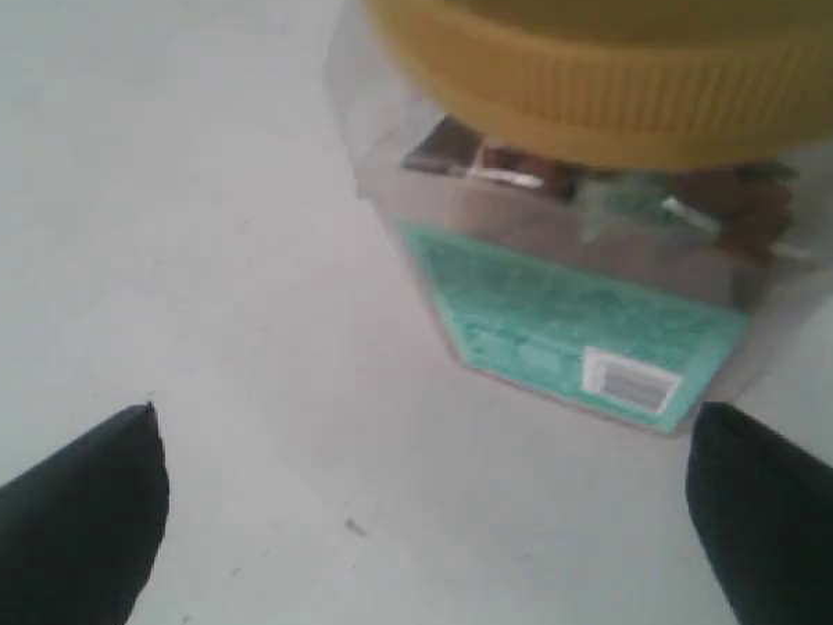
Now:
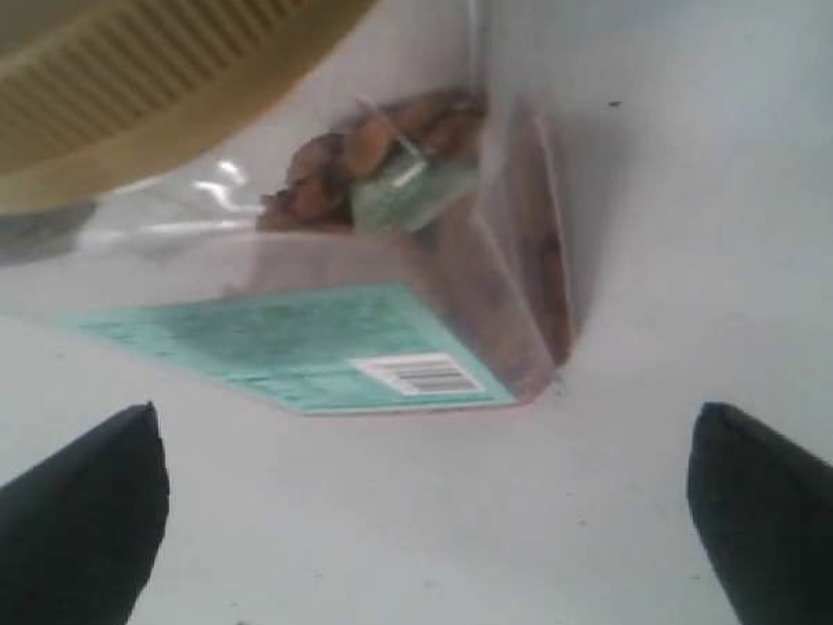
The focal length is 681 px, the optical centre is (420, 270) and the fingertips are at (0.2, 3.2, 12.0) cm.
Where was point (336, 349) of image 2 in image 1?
[594, 337]
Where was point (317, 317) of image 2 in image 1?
[624, 311]
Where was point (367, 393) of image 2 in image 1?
[552, 374]
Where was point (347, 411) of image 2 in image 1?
[508, 379]
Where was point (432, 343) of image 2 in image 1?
[686, 366]
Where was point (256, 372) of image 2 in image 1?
[491, 323]
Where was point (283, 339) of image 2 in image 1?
[564, 312]
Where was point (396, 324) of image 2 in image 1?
[682, 342]
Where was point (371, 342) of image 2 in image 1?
[633, 344]
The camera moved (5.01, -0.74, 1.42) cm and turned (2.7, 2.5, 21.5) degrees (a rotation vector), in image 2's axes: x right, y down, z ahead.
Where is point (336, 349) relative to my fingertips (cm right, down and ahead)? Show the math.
Same point in image 1: (594, 337)
Lens distortion: small
With the camera's turn undone = (594, 337) rotated by (-2.7, -2.5, -21.5) degrees = (582, 305)
Disparity in x = 582 - 336 = 246 px
Pixels from centre = 582 - 420 = 162 px
Depth = (focal length × move right - pixels from centre × move ahead) / disparity = (681 × 5.01 - 162 × 1.42) / 246 = (3411.81 - 230.04) / 246 = 3181.77 / 246 = 12.9 cm
Right of the camera = (x - centre x) × depth / focal length = (336 - 420) × 12.9 / 681 = -1.6 cm
Down from the camera = (y - centre y) × depth / focal length = (349 - 270) × 12.9 / 681 = 1.5 cm
From the fingertips = (right, down, depth) - fingertips = (-1.6, 1.5, 12.9) - (0.2, 3.2, 12.0) = (-1.8, -1.7, 0.9) cm
Between the fingers? maybe
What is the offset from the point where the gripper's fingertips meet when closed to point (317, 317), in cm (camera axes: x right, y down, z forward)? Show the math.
Same point in image 1: (624, 311)
Lens distortion: small
With the camera's turn undone = (624, 311) rotated by (-2.7, -2.5, -21.5) degrees = (600, 270)
Disparity in x = 600 - 317 = 283 px
Pixels from centre = 600 - 420 = 180 px
Depth = (focal length × move right - pixels from centre × move ahead) / disparity = (681 × 5.01 - 180 × 1.42) / 283 = (3411.81 - 255.6) / 283 = 3156.21 / 283 = 11.2 cm
Right of the camera = (x - centre x) × depth / focal length = (317 - 420) × 11.2 / 681 = -1.7 cm
Down from the camera = (y - centre y) × depth / focal length = (317 - 270) × 11.2 / 681 = 0.8 cm
From the fingertips = (right, down, depth) - fingertips = (-1.7, 0.8, 11.2) - (0.2, 3.2, 12.0) = (-1.9, -2.4, -0.8) cm
Between the fingers? no
